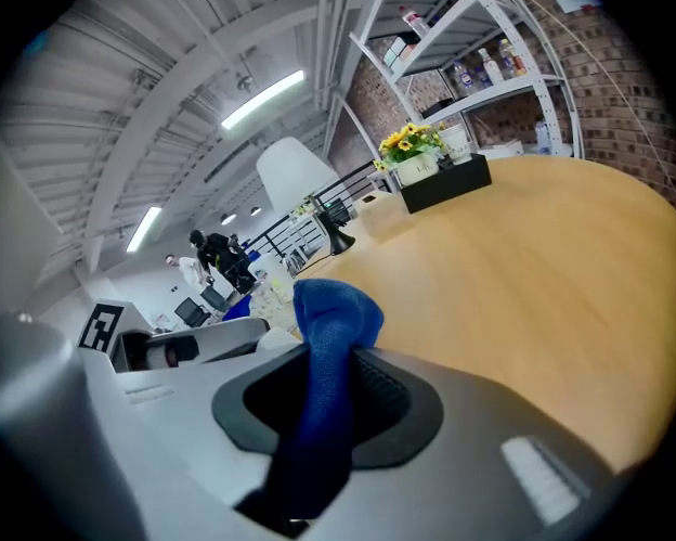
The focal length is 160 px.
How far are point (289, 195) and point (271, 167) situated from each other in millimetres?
95

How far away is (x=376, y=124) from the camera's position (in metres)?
2.132

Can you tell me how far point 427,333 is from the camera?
0.171 metres

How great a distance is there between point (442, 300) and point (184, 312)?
13.598ft

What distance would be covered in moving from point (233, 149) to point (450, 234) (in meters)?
3.730

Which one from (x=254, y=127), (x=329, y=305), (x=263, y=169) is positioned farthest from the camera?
(x=254, y=127)

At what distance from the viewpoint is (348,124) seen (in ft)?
9.195

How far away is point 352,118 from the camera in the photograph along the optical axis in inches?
94.39

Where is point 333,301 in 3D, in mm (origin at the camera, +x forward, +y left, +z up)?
(105, 3, -20)

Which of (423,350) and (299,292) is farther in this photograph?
(423,350)

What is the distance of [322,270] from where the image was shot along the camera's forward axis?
1.585 ft

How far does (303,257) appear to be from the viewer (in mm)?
2721

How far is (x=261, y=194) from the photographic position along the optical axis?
4.220 m

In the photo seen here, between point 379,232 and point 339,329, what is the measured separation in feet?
1.346

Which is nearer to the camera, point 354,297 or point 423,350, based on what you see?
point 354,297

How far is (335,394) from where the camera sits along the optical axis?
8.1cm

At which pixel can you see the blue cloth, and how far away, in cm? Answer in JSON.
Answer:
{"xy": [329, 318], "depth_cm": 10.2}

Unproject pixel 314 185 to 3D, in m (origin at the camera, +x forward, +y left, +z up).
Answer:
(0.375, 0.057, 0.210)
